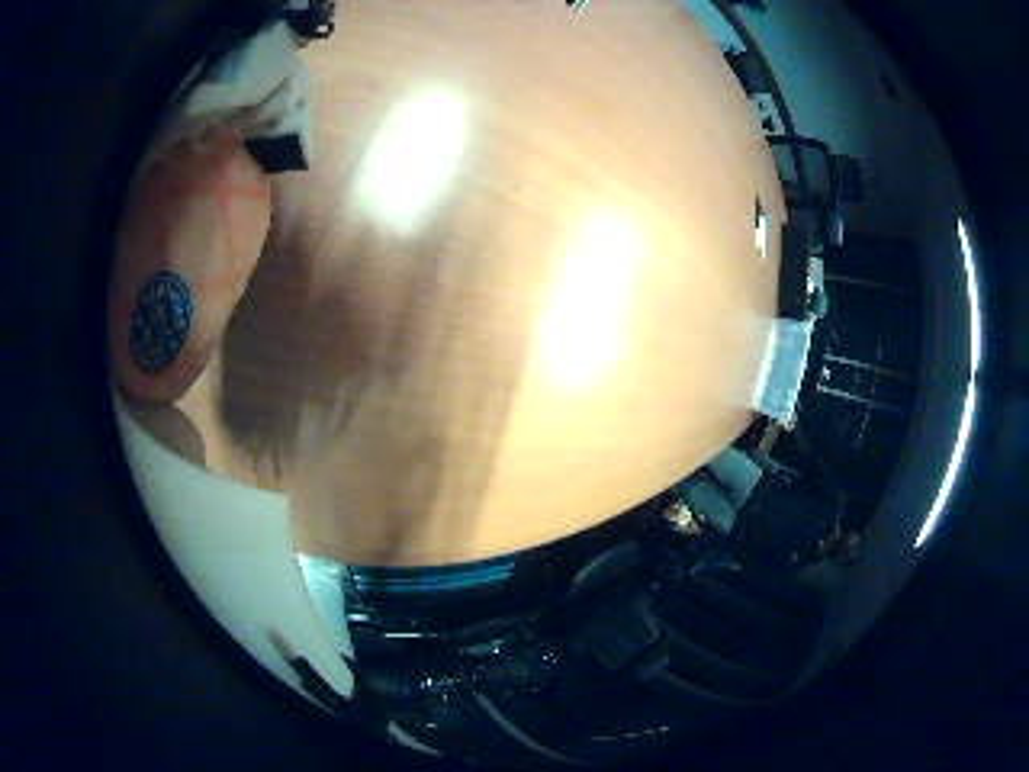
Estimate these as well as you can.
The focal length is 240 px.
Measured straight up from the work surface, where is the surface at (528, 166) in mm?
0 millimeters

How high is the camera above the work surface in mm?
154 millimeters

